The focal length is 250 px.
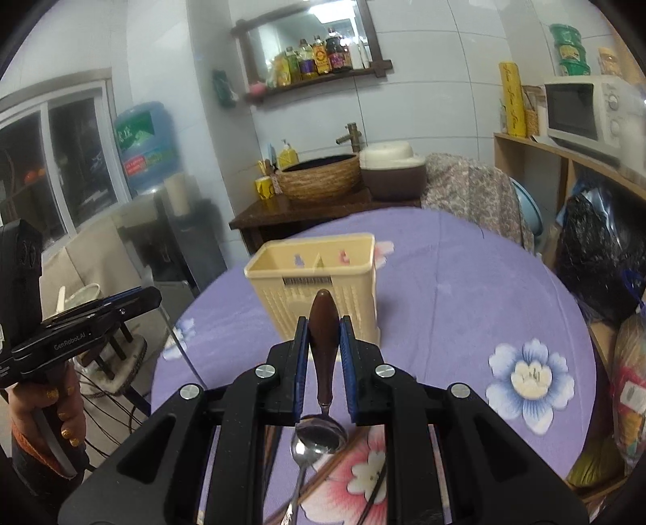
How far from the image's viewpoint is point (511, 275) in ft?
1.203

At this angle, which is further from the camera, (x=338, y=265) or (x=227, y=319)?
(x=227, y=319)

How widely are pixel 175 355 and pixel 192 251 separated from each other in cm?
73.5

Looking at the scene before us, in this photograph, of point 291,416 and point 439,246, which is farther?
point 439,246

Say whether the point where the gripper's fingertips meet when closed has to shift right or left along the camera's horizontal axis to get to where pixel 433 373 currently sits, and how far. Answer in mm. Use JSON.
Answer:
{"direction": "right", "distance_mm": 137}

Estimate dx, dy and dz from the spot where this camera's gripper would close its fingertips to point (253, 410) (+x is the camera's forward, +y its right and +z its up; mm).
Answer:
(-72, -20, -5)

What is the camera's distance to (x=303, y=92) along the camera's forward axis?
41.96 inches

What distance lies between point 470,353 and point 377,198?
0.668 metres

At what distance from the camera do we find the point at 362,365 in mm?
82

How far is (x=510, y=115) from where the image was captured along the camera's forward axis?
71.7cm

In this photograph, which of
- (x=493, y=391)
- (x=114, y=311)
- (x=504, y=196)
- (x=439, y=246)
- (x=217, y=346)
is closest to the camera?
(x=114, y=311)

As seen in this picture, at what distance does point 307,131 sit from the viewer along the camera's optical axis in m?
1.178

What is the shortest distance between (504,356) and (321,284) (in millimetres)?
264

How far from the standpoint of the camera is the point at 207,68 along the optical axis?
79.0 cm

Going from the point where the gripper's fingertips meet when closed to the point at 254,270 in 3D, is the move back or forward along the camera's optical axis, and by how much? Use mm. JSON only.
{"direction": "forward", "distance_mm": 154}

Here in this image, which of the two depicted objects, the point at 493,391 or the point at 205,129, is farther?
the point at 205,129

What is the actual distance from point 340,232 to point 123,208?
39.29 inches

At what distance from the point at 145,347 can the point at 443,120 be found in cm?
156.4

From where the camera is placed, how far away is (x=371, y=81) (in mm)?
969

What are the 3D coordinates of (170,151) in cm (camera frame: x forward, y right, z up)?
(88.2, -68.6, 49.0)

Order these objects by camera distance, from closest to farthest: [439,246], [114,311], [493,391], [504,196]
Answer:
[114,311] → [493,391] → [439,246] → [504,196]

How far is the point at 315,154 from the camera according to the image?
1.239 meters

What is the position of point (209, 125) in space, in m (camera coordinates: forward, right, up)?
(0.875, -0.493, 0.583)

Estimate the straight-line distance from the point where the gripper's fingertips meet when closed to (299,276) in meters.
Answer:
0.126

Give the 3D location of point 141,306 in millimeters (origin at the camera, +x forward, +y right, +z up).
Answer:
(152, -141, -36)

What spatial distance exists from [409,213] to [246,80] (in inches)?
46.25

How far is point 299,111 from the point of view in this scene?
112.7 cm
